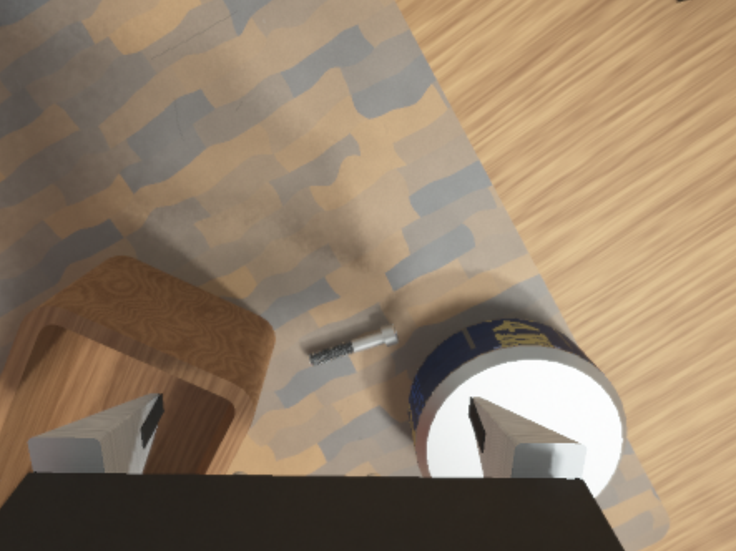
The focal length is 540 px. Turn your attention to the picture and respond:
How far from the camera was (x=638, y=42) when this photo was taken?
0.694 feet

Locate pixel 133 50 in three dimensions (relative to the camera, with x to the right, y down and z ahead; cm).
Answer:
(-9.1, -8.7, 20.2)

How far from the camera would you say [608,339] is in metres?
0.252

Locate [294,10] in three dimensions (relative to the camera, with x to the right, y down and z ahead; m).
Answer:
(-0.028, -0.101, 0.200)

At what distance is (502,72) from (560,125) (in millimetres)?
32

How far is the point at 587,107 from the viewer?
0.717ft

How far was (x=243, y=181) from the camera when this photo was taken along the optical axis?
0.220m

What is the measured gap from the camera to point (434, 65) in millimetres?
211

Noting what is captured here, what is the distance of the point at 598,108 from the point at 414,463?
0.178 metres

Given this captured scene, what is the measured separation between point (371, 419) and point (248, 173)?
0.412 ft

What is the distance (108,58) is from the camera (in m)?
0.202

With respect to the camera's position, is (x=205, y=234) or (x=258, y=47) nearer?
(x=258, y=47)

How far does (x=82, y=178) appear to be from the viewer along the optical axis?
21.7cm

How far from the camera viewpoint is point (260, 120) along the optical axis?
8.36 inches

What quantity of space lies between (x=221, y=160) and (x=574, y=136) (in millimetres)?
144
